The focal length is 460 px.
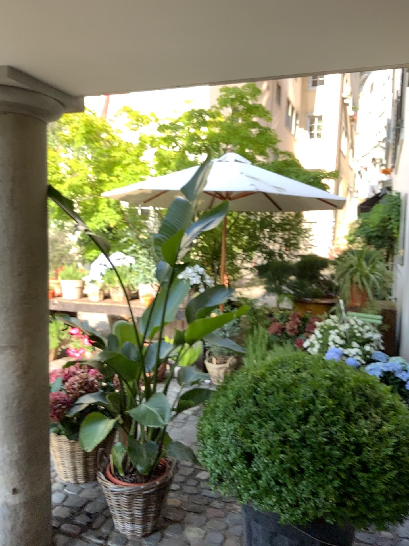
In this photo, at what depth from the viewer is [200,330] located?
2.11 metres

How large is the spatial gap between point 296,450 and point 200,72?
4.74ft

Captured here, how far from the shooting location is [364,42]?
1479mm

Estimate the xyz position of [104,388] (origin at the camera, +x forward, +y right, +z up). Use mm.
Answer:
(2424, -537, -620)

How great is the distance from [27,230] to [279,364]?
1.27 metres

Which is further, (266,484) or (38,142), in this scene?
(38,142)

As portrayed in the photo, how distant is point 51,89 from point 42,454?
1.66 metres

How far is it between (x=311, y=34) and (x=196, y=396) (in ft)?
5.37

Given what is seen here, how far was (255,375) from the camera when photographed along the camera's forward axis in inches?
76.1

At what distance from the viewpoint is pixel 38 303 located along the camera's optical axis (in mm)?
2074

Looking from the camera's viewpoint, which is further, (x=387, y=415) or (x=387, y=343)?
(x=387, y=343)

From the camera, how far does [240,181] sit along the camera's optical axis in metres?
3.63

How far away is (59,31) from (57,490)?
2.43 metres

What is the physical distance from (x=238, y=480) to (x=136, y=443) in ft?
2.21

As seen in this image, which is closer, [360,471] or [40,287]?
[360,471]

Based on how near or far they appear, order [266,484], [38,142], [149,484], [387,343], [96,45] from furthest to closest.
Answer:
[387,343], [149,484], [38,142], [266,484], [96,45]

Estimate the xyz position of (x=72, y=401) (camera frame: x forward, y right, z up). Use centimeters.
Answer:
(257, -75, -73)

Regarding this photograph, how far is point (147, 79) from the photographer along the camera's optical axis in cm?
182

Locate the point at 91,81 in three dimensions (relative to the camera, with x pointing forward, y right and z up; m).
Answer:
(1.89, -0.47, 0.79)

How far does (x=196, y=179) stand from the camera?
7.52ft

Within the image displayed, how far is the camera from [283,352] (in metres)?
2.19

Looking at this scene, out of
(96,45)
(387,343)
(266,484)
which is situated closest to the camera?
(96,45)

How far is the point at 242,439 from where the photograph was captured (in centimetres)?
176
